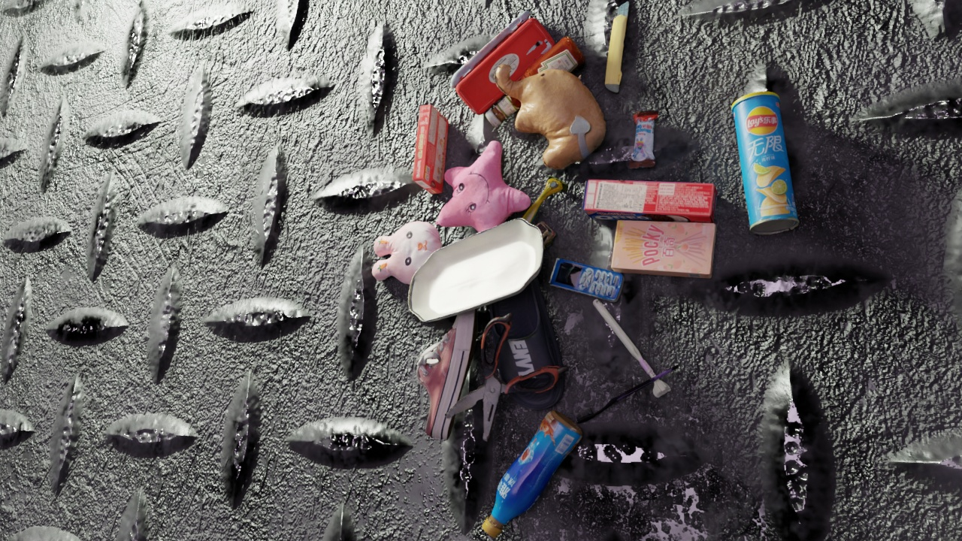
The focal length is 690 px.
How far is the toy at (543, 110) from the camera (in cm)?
121.1
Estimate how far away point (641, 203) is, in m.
1.10
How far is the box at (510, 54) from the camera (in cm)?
131.7
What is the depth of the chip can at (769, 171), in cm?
106.0
